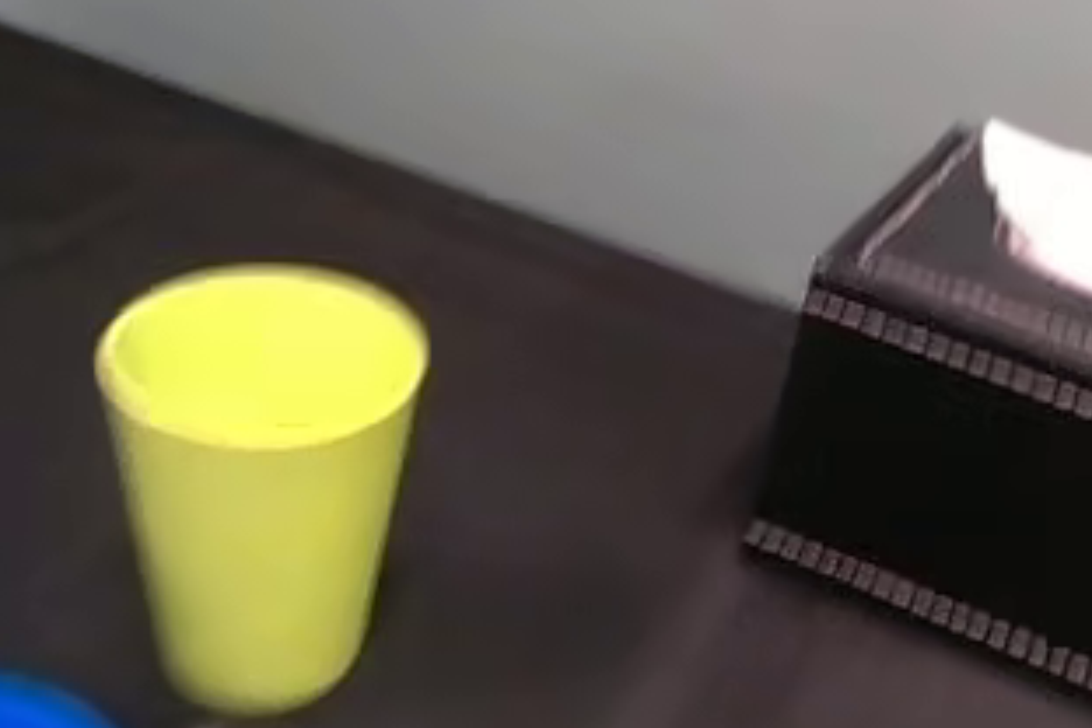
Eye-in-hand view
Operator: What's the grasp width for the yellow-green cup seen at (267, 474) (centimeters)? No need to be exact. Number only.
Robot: 6
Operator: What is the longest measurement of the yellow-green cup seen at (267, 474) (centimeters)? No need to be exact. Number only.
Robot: 10
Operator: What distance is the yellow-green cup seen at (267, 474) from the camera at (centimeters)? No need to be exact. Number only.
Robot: 26
